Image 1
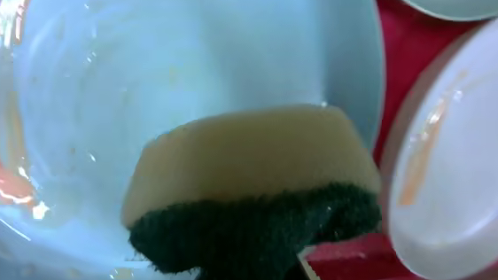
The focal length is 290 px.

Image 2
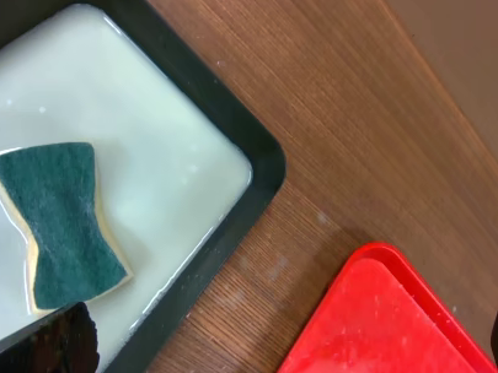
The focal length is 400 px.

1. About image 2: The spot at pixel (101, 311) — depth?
255 mm
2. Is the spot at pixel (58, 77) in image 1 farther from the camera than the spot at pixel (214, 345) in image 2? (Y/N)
N
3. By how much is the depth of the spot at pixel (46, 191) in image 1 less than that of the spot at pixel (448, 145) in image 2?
319 mm
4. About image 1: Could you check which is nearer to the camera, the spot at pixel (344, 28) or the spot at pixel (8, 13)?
the spot at pixel (8, 13)
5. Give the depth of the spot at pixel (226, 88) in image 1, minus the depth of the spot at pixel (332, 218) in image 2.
-217 mm
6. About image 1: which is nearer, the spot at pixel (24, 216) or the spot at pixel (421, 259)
the spot at pixel (24, 216)
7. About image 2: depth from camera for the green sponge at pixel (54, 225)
225 mm
